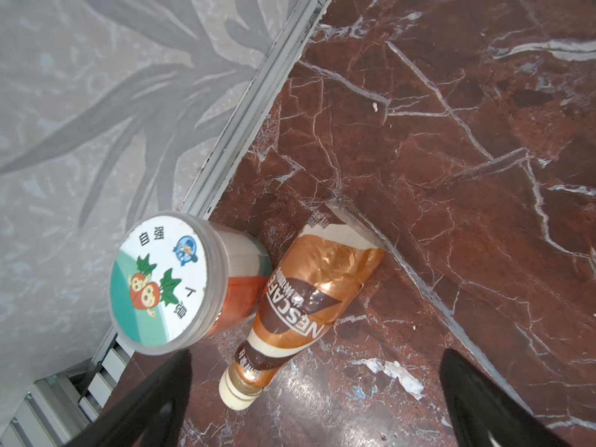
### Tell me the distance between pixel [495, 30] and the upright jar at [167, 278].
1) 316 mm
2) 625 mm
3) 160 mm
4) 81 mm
1) 316 mm

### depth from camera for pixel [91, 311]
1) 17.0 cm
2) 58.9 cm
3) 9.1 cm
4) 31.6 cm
4) 31.6 cm

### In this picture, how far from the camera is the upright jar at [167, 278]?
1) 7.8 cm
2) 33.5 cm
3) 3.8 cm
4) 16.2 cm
4) 16.2 cm

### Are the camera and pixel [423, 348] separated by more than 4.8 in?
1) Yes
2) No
1) Yes

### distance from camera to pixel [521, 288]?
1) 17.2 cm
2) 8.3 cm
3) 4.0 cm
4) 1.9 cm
1) 17.2 cm

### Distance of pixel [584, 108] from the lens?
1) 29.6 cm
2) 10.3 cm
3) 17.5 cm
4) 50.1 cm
3) 17.5 cm

